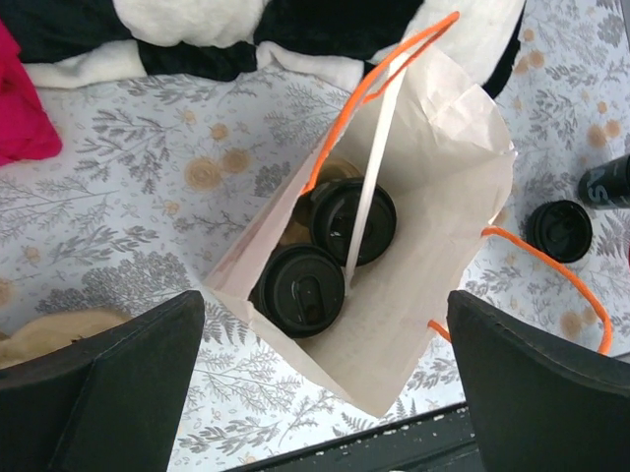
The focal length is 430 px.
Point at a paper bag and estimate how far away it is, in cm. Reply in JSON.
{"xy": [449, 151], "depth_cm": 34.5}
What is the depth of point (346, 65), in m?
0.522
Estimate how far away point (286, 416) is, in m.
0.495
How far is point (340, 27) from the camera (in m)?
0.445
